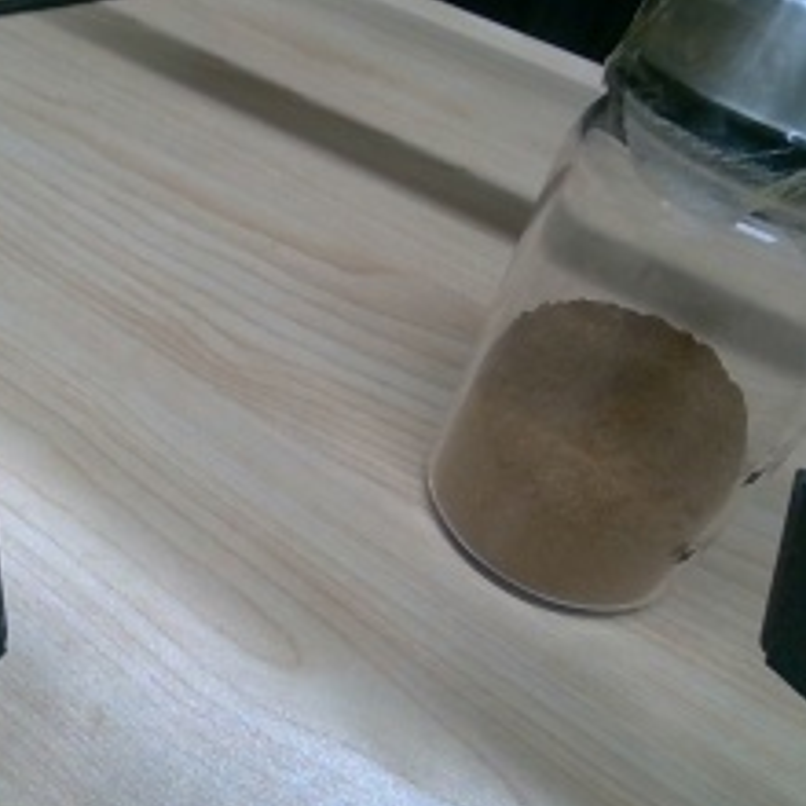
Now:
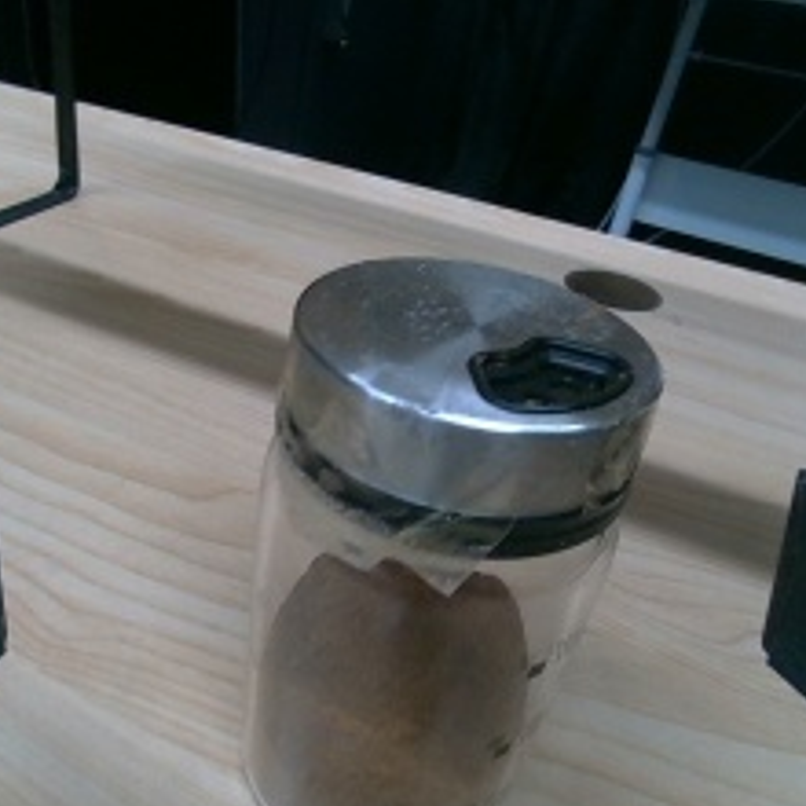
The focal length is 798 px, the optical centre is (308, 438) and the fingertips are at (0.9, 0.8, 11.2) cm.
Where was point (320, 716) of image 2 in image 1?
[539, 441]
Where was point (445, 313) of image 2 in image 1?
out of view
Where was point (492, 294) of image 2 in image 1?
out of view
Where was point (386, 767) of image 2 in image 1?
[602, 498]
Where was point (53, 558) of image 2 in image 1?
[214, 298]
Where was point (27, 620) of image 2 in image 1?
[196, 346]
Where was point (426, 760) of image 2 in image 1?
[648, 494]
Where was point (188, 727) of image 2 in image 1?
[367, 461]
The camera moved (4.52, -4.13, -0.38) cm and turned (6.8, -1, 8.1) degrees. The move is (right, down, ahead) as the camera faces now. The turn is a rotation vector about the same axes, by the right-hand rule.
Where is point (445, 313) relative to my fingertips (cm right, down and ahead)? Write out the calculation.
In image 1: out of view, so can't triangulate
Depth ≈ 11.9 cm
Right of the camera = (x − centre x) × depth ÷ focal length = (445 − 308) × 11.9 ÷ 798 = 2.0 cm
Down from the camera = (y − centre y) × depth ÷ focal length = (313 − 438) × 11.9 ÷ 798 = -1.9 cm
Offset = (right, down, depth) − fingertips = (2.0, -1.9, 11.9) − (0.9, 0.8, 11.2) = (1.1, -2.7, 0.7) cm
Between the fingers? no
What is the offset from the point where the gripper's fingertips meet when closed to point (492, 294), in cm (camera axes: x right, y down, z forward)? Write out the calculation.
In image 1: out of view, so can't triangulate
Depth ≈ 12.6 cm
Right of the camera = (x − centre x) × depth ÷ focal length = (492 − 308) × 12.6 ÷ 798 = 2.9 cm
Down from the camera = (y − centre y) × depth ÷ focal length = (294 − 438) × 12.6 ÷ 798 = -2.3 cm
Offset = (right, down, depth) − fingertips = (2.9, -2.3, 12.6) − (0.9, 0.8, 11.2) = (2.0, -3.1, 1.4) cm
Between the fingers? no
